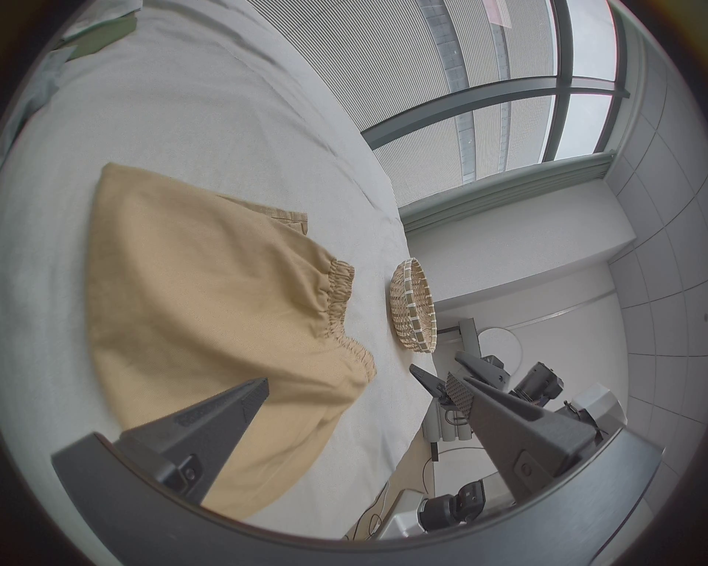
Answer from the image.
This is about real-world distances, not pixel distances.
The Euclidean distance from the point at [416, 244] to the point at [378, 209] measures 131 centimetres.
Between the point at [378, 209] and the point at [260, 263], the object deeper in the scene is the point at [378, 209].
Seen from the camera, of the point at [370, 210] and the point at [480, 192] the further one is the point at [480, 192].
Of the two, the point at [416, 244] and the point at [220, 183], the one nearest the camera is the point at [220, 183].
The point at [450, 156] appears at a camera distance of 116 centimetres.
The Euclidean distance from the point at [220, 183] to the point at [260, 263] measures 11 centimetres.
